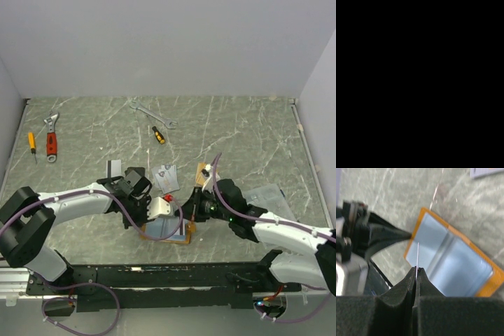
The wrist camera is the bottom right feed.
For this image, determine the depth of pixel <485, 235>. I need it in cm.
17.7 cm.
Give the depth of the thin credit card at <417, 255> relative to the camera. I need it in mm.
252 mm.
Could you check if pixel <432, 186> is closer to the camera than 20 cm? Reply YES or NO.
NO.
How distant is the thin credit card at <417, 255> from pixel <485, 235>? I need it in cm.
11.3 cm.
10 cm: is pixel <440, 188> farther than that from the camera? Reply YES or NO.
YES.
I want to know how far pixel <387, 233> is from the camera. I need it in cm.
21.5 cm.
